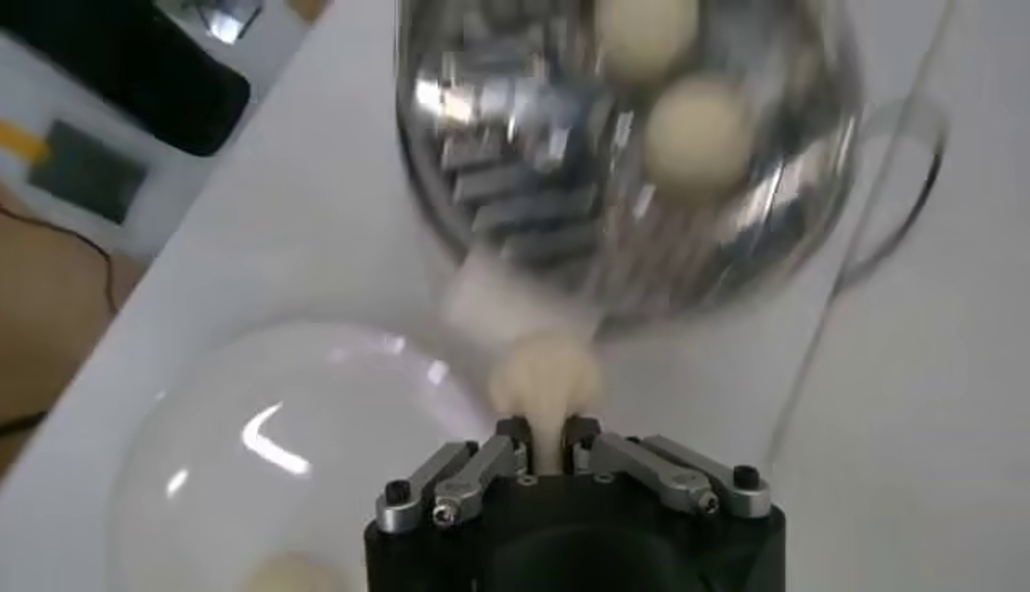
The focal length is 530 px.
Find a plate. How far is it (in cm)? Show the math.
Position in the image: (309, 415)
Opposite edges: (299, 324), (299, 552)
Apparent size = 552 - 324 = 228 px
Real size: about 19.2 cm
Distance = focal length * real size / apparent size = 530 * 19.2 / 228 = 44.6 cm
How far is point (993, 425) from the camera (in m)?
0.62
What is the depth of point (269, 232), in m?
0.47
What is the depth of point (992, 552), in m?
0.61
